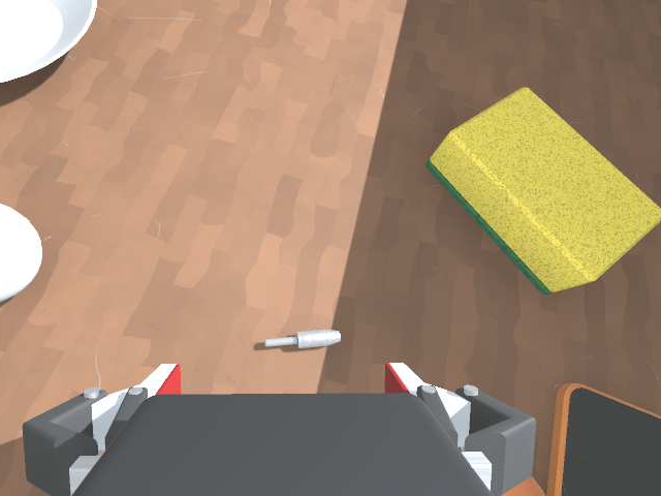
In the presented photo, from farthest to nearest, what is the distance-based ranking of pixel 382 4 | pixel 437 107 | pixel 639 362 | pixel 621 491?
pixel 382 4
pixel 437 107
pixel 639 362
pixel 621 491

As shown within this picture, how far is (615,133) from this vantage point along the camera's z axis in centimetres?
29.3

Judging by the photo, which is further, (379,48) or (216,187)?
(379,48)

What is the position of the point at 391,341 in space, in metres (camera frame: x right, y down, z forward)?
(0.034, 0.054, 0.203)

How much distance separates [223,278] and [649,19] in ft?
1.461

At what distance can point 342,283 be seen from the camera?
21.0 cm

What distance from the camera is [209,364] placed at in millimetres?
180

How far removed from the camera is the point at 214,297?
7.58 inches

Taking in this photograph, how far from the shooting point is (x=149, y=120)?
225 mm

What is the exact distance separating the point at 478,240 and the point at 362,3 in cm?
22.3

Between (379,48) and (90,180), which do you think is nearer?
(90,180)

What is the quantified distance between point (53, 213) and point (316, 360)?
179 mm

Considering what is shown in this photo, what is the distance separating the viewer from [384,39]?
0.289m

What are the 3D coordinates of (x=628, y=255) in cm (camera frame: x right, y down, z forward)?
(19.4, 0.5, 25.4)

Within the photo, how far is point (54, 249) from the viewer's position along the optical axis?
7.25 inches

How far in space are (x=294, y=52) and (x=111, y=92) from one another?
0.456 ft

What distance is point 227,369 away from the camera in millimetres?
181

